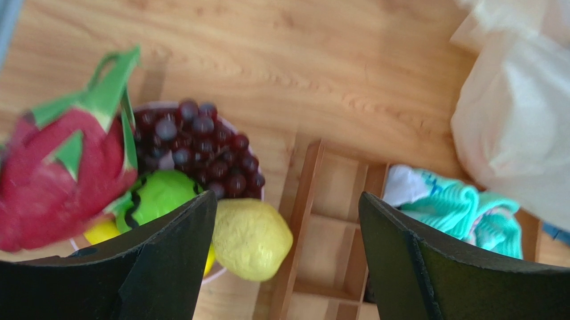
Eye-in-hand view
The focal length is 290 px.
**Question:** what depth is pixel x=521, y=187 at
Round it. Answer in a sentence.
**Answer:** That's 34 centimetres.

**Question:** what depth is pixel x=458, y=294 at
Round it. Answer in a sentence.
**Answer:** That's 6 centimetres.

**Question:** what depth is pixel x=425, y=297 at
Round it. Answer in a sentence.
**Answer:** That's 8 centimetres.

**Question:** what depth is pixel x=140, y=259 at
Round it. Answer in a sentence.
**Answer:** That's 7 centimetres.

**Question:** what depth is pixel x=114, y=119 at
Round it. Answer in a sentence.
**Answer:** That's 24 centimetres.

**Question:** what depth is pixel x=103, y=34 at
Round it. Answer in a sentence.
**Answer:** That's 33 centimetres.

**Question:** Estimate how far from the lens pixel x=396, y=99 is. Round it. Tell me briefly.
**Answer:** Looks like 41 centimetres.

